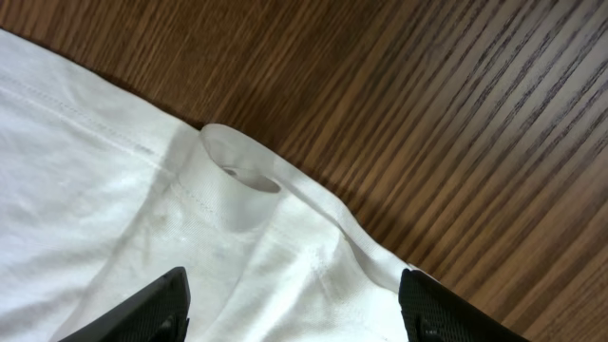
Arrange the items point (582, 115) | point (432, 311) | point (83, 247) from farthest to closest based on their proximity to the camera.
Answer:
point (83, 247), point (582, 115), point (432, 311)

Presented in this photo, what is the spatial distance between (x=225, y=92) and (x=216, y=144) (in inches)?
0.90

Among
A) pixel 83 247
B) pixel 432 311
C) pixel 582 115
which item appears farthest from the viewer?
pixel 83 247

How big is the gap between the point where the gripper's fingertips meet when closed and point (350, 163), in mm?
59

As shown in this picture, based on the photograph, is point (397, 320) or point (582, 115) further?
point (397, 320)

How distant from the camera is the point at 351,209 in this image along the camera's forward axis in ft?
0.461

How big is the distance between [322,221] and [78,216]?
11.6 centimetres

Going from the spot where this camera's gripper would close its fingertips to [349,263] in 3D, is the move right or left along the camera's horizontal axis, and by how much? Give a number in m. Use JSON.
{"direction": "right", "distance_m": 0.023}

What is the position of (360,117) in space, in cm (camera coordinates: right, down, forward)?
(2.5, -2.2, 13.0)

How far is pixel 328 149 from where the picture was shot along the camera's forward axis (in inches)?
5.28

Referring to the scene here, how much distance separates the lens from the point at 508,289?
5.86 inches

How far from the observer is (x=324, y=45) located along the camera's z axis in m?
0.124

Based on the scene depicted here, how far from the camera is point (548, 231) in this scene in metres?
0.141

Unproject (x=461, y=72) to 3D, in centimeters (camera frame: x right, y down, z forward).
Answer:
(6.5, -4.0, 12.5)

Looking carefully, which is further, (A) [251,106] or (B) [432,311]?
(A) [251,106]

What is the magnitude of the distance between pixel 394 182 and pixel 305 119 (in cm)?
4.9

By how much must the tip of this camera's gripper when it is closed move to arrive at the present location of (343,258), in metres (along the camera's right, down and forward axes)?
(0.020, 0.007, 0.052)

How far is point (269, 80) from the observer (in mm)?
128

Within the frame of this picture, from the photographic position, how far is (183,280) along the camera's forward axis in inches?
3.57

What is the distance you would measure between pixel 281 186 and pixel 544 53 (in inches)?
4.75

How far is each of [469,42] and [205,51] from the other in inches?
4.19

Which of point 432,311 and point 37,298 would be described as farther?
point 37,298

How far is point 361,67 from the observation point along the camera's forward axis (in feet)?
0.412

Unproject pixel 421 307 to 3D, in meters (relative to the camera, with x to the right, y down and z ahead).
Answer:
(0.032, 0.036, 0.081)

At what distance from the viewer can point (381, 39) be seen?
4.84 inches

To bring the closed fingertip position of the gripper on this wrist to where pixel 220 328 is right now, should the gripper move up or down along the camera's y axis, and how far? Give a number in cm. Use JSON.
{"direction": "down", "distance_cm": 4.7}

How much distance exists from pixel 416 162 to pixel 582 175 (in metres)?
0.074
